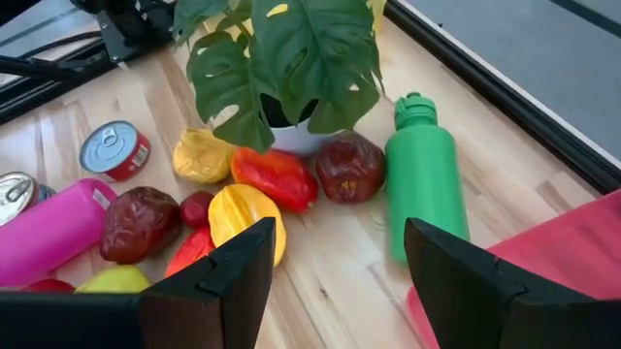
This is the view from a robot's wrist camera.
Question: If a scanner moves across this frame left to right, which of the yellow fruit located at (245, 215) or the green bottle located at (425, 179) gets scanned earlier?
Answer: the yellow fruit

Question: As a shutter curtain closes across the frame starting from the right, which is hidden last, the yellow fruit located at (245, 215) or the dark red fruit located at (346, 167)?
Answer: the yellow fruit

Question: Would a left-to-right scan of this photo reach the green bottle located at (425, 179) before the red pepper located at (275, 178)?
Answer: no

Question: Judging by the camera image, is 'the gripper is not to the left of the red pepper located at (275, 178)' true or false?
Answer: true

